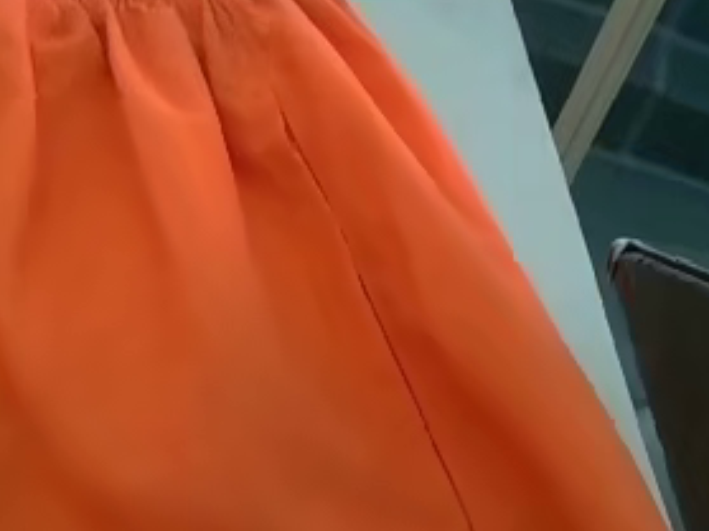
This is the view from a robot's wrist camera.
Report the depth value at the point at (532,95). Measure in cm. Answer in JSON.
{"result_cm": 31.4}
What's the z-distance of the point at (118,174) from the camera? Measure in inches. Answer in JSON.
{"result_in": 9.1}
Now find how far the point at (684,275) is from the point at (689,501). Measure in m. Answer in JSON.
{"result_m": 0.020}
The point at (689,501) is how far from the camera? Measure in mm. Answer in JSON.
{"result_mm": 95}
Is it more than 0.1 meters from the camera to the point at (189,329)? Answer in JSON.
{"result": true}
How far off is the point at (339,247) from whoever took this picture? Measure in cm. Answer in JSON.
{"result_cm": 22.5}
